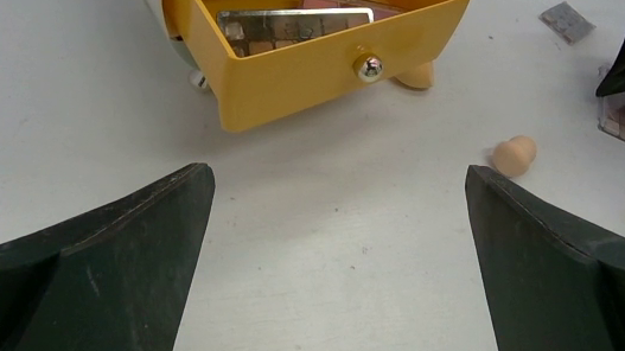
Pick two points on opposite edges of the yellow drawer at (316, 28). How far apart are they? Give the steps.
Actual size ≈ 22.7 cm
Endpoints: (188, 47), (465, 7)
Apparent size = √((465 − 188)² + (47 − 7)²) = 280 px
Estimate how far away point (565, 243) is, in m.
0.083
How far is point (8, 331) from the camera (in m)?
0.064
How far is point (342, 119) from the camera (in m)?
0.499
